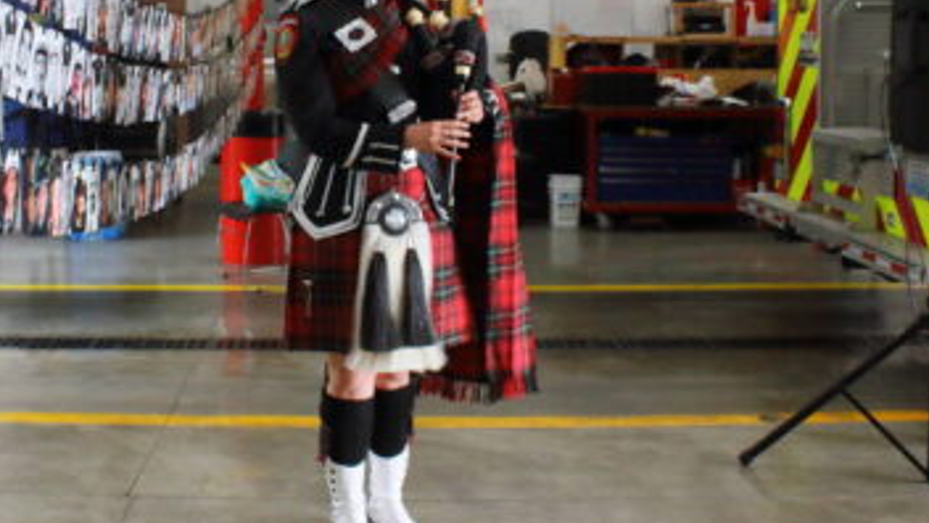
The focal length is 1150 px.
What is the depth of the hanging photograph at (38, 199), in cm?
508.2
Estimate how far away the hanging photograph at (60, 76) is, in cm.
533.2
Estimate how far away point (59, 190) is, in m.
5.277
